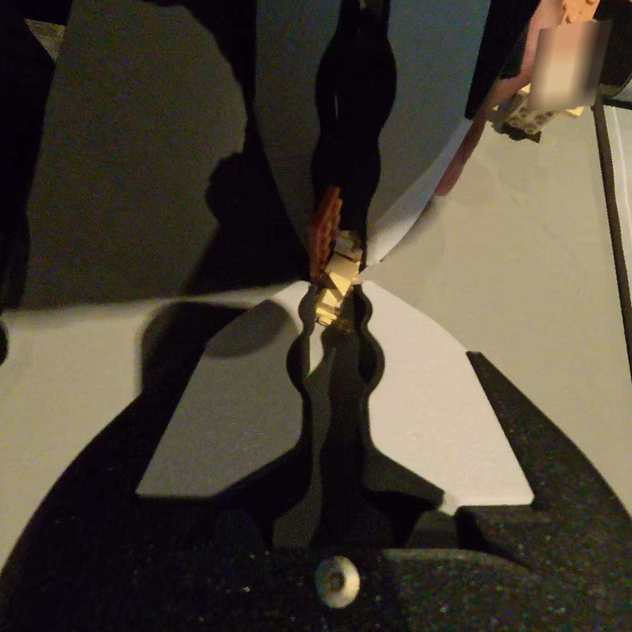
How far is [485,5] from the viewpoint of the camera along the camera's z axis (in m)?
0.097

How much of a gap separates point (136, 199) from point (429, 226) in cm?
12.2

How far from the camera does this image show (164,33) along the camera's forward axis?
0.181 metres

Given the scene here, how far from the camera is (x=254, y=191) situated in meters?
0.165

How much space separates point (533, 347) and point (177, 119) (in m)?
0.180

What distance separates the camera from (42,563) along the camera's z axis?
0.187 ft

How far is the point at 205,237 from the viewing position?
157 mm

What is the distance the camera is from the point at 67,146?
16.1 cm

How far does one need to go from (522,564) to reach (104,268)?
154 millimetres

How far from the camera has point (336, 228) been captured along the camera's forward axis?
0.129 m

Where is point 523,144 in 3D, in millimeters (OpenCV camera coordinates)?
(103, -86, 185)

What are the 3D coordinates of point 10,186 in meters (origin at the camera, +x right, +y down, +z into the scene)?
(-0.112, -0.048, 0.149)

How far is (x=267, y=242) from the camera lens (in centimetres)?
15.9

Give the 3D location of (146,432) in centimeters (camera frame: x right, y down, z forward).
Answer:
(-3.2, 2.2, 7.6)

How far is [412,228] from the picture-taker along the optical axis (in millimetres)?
167
